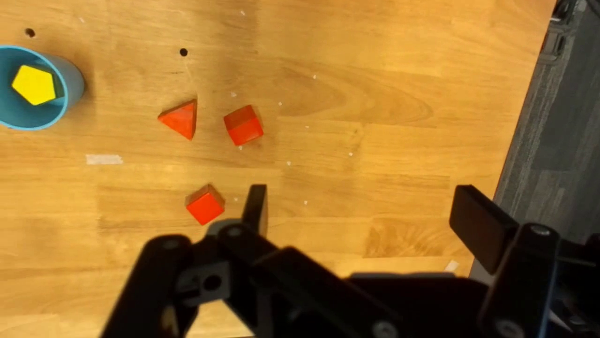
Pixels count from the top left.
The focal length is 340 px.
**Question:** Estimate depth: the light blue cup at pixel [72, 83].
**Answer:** 370 millimetres.

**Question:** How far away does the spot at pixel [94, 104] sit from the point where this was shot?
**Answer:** 424 millimetres.

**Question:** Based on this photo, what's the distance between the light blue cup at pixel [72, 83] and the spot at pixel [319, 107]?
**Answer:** 294 millimetres.

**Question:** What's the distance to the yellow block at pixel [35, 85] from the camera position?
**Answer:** 363 millimetres.

